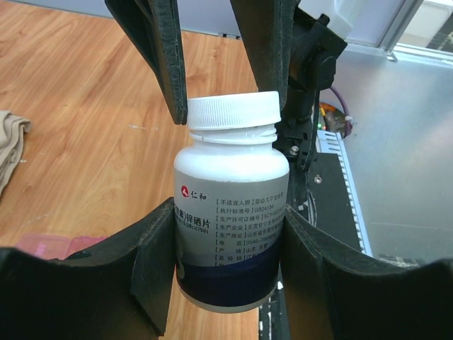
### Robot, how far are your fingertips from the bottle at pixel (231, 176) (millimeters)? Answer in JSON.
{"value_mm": 52}

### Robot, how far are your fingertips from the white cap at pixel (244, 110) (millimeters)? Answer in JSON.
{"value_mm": 64}

